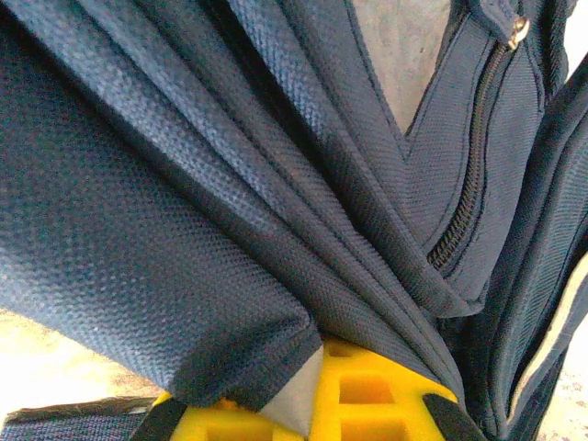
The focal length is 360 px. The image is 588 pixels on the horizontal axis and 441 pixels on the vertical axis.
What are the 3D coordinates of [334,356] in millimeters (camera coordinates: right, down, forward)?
(8, 29, 77)

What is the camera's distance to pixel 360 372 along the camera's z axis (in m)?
0.070

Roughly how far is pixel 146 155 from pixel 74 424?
0.434ft

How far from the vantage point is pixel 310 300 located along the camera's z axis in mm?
78

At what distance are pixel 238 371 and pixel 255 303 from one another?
0.039 ft

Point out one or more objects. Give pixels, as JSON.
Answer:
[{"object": "zipper", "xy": [469, 184]}]

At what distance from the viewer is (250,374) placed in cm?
6.2

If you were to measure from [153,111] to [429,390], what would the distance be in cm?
6.7

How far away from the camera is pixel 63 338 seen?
130mm

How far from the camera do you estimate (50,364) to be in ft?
0.426

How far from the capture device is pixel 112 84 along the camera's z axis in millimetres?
56

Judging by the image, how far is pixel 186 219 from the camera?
64 millimetres

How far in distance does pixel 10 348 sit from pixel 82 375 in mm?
27

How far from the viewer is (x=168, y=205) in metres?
0.063

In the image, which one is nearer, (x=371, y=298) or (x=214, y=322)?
(x=214, y=322)

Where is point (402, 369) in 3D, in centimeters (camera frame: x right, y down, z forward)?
(2.1, 2.9, 7.1)
